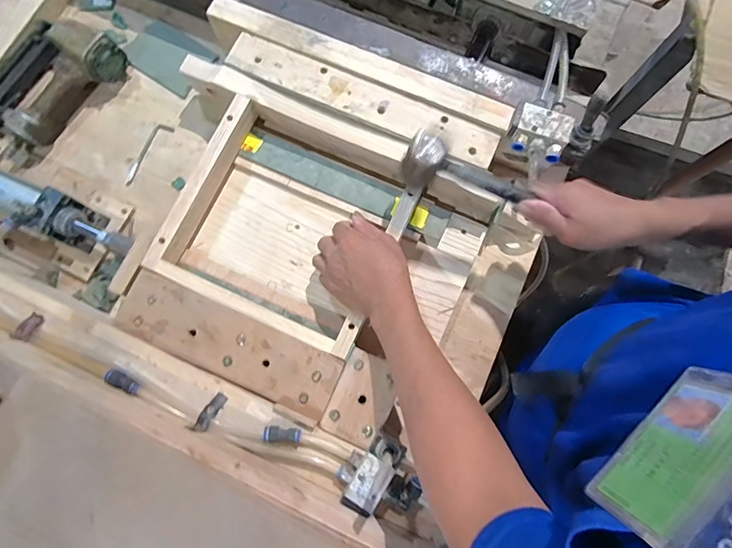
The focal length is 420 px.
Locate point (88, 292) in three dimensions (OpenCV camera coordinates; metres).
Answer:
(-0.392, 0.027, 0.591)

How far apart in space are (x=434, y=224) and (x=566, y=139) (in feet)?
0.640

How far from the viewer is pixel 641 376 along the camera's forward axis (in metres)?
0.301

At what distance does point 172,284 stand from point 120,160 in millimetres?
257

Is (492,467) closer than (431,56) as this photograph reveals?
Yes

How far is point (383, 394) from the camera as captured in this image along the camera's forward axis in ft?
1.619

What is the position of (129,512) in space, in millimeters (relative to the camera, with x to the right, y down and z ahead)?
(-218, 220, 388)

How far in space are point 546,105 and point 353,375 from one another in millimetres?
429

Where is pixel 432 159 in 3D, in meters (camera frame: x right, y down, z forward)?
(0.077, -0.132, 0.486)

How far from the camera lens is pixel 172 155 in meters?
0.645

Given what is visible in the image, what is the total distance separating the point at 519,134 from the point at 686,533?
460 mm

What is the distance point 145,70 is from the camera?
0.679m

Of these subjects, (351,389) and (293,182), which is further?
(293,182)

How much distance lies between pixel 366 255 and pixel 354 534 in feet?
0.953

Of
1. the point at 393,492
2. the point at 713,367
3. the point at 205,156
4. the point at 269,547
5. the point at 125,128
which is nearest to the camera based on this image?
the point at 713,367

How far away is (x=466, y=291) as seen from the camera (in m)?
0.599

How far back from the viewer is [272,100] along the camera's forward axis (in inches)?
23.00

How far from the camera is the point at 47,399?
41.8cm

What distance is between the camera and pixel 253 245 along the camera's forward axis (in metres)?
0.598

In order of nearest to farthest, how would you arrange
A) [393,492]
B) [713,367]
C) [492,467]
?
[713,367], [492,467], [393,492]

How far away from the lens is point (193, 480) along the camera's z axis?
15.80 inches

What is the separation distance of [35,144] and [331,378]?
0.562m

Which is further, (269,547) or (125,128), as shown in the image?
(125,128)
